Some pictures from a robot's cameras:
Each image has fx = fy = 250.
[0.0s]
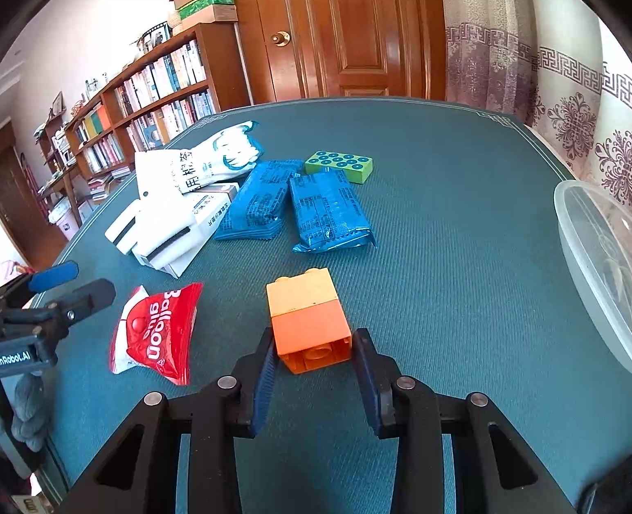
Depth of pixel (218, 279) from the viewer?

about 171 mm

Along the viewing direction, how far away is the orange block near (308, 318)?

about 107 mm

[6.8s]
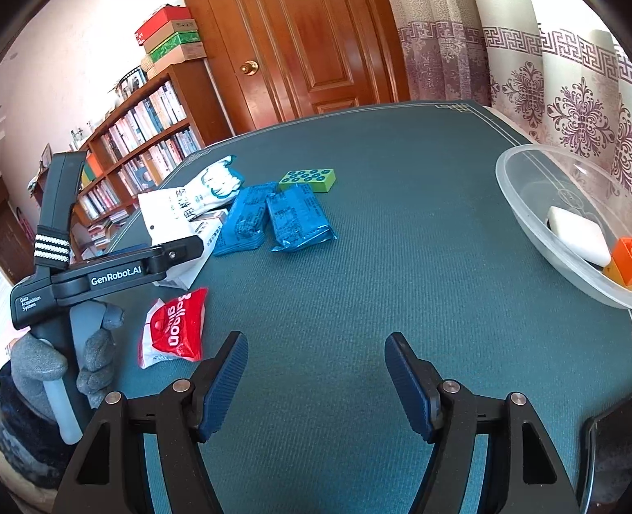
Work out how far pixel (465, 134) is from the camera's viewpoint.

about 307 mm

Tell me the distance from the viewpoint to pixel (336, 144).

about 364 mm

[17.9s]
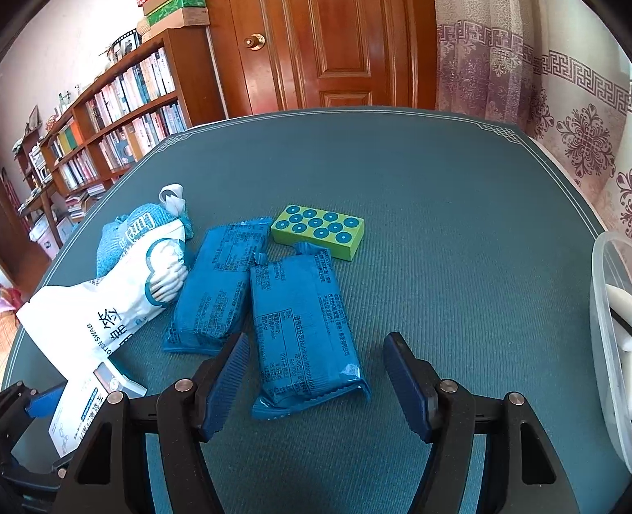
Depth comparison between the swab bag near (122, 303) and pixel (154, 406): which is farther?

the swab bag near (122, 303)

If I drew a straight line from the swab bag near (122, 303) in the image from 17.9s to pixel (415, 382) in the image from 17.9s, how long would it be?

about 151 mm

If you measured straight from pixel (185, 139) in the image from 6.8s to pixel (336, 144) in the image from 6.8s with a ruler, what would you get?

about 959 mm

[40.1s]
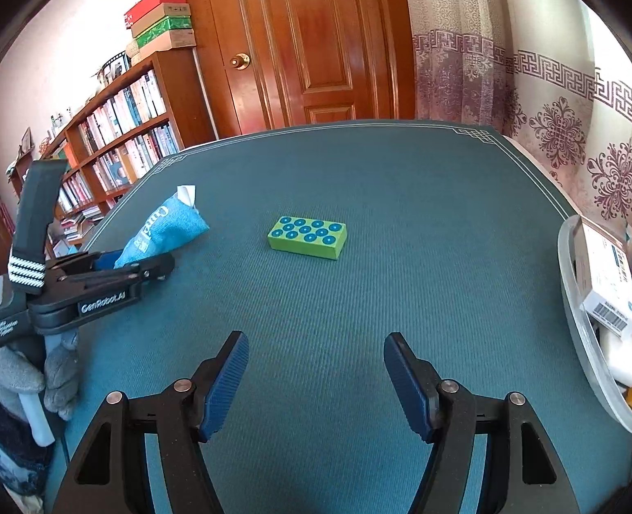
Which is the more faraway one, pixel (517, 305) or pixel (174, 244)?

pixel (174, 244)

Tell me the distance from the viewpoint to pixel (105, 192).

about 1048 mm

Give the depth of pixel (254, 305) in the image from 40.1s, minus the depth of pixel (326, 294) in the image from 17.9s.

53 mm

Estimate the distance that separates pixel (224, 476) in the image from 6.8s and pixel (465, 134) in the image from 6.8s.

about 479 mm

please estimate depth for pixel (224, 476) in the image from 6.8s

about 99 mm

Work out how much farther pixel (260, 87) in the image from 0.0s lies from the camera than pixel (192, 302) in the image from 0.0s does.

about 796 mm

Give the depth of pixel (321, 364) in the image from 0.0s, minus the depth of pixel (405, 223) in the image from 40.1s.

-98 mm

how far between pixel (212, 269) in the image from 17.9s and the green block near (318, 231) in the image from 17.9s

about 73 mm

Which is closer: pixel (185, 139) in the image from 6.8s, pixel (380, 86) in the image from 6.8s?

pixel (380, 86) in the image from 6.8s

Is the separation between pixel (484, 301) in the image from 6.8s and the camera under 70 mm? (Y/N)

N

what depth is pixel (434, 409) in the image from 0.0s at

about 59 mm

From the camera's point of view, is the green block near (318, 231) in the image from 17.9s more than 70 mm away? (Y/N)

Y

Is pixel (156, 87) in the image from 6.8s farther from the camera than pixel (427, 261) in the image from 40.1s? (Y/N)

Y

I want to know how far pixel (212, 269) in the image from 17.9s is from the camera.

about 147 mm

